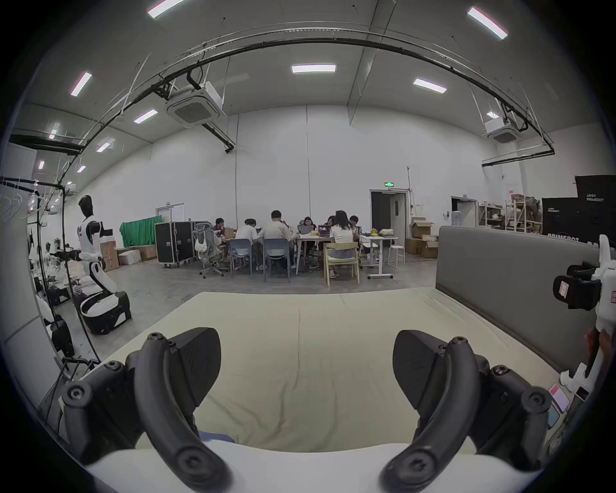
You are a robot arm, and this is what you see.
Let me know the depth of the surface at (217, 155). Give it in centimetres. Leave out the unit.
567.3
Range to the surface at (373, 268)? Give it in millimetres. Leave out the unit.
3934
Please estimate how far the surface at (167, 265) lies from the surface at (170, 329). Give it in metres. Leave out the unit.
5.199
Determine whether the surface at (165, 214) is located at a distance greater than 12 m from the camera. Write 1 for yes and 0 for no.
0
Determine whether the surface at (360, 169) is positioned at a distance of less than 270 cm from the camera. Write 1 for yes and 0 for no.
0
